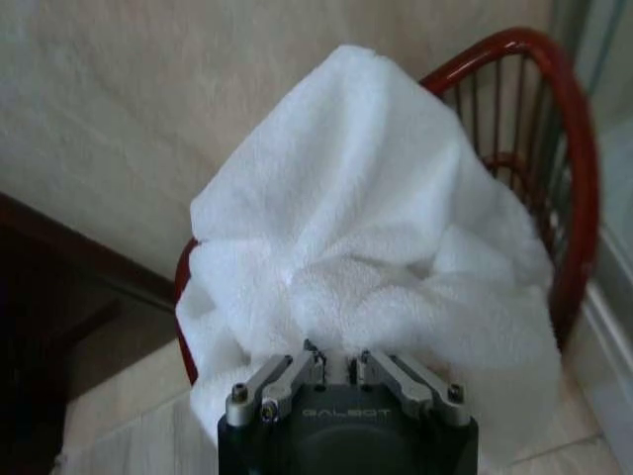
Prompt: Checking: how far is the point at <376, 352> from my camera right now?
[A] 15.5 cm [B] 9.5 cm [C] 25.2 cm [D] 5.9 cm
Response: A

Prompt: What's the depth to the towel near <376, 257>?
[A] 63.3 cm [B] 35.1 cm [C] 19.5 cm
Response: C

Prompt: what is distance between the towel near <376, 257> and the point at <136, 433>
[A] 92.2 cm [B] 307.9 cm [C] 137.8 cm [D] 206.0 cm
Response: A

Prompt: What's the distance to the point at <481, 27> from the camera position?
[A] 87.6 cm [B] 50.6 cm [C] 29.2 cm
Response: C

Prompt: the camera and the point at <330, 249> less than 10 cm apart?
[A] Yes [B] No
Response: B

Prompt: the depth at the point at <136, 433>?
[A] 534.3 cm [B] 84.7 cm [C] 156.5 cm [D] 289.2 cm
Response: B

